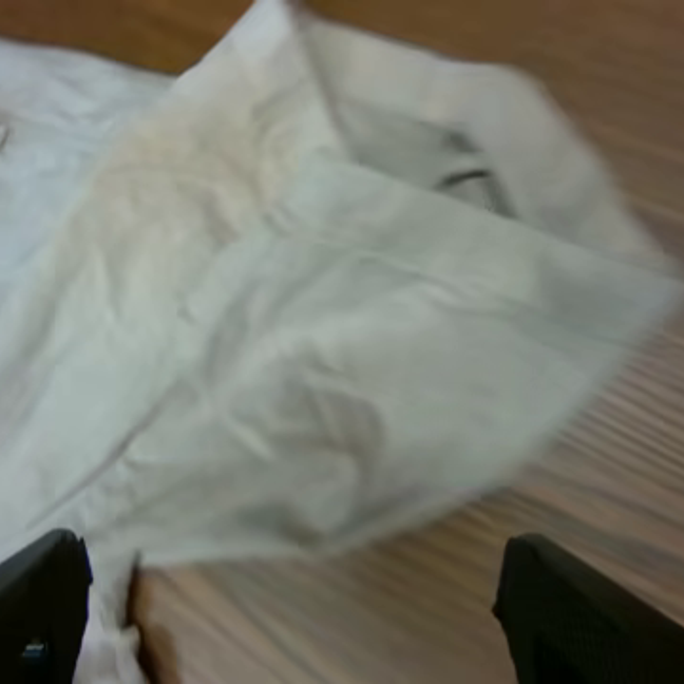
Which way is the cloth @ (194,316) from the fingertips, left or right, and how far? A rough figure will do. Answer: Should be 0.05 m to the left.
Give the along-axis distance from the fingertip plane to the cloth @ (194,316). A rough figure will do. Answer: Approx. 0.18 m.
